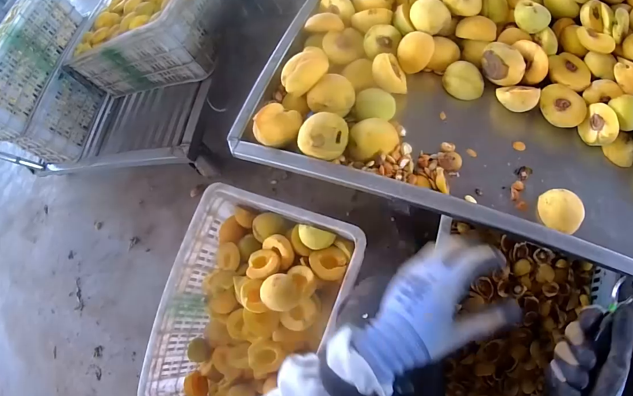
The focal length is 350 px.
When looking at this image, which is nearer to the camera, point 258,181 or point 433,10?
point 433,10

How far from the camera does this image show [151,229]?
1068 millimetres

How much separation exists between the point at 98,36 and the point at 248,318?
3.333ft

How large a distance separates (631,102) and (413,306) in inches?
18.51

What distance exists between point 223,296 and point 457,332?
0.52 m

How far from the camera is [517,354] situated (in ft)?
1.76

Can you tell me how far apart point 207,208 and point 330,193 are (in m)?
0.34

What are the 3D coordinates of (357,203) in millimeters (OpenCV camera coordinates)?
(106, 14, 923)

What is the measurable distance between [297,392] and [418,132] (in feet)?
1.26

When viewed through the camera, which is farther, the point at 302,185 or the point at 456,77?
the point at 302,185

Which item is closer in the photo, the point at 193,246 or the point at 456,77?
the point at 456,77

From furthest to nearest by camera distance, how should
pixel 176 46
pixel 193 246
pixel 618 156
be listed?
1. pixel 176 46
2. pixel 193 246
3. pixel 618 156

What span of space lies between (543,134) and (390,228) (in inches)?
19.89

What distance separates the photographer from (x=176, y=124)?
0.96 m

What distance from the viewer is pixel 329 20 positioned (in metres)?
0.54

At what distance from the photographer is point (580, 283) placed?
543 millimetres

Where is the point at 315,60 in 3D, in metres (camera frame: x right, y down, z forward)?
(-0.005, -0.208, 0.508)

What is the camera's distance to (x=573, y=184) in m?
0.41

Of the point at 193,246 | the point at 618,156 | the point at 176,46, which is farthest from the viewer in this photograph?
the point at 176,46

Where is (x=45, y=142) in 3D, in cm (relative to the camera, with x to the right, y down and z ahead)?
(-96.8, -22.7, 97.2)

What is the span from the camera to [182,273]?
703 millimetres

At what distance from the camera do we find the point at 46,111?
93.9 centimetres

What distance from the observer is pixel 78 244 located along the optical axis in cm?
122.2
